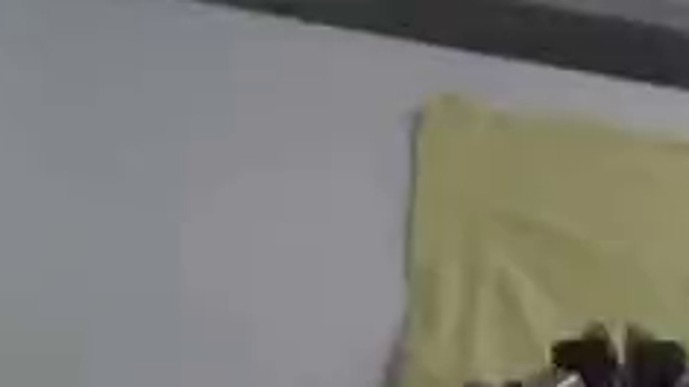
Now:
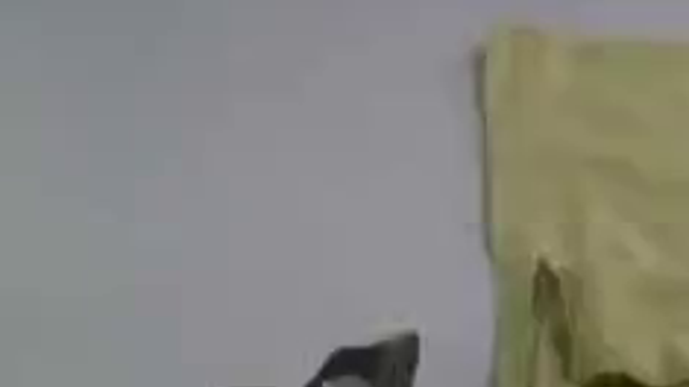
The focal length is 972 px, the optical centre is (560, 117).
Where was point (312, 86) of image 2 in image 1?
[278, 127]
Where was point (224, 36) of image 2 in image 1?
[207, 76]
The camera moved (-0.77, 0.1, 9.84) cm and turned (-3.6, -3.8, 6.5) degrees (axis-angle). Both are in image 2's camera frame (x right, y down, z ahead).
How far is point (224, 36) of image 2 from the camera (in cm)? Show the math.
Same point in image 1: (207, 76)
Lens distortion: small
With the camera's turn undone = (207, 76) rotated by (3.6, 3.8, -6.5) degrees = (271, 52)
Parallax in x = 271 − 224 = 47 px
Pixels from centre = 271 − 560 = -289 px
Depth = (focal length × move right − pixels from centre × move ahead) ÷ parallax = (972 × (-0.77) − (-289) × 9.84) ÷ 47 = (-748.44 − (-2843.76)) ÷ 47 = 2095.32 ÷ 47 = 44.6 cm
